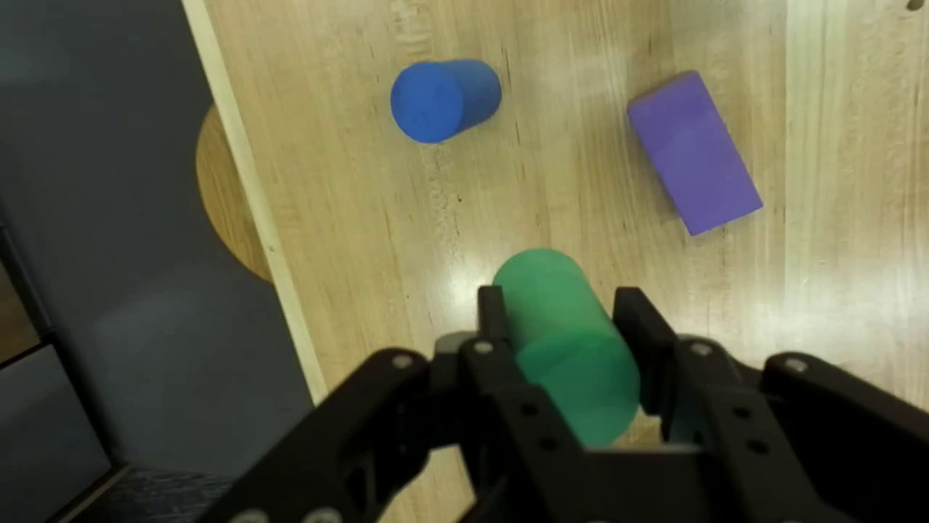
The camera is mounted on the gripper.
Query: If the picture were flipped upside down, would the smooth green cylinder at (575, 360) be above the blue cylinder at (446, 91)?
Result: yes
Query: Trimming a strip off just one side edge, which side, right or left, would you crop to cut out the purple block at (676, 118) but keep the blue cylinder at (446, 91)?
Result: right
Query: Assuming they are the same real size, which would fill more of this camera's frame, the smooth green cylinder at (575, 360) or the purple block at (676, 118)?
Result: the smooth green cylinder
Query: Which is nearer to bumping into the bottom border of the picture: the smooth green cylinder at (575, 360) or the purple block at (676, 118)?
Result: the smooth green cylinder
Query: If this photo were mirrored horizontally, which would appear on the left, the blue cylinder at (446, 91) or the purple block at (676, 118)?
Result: the purple block
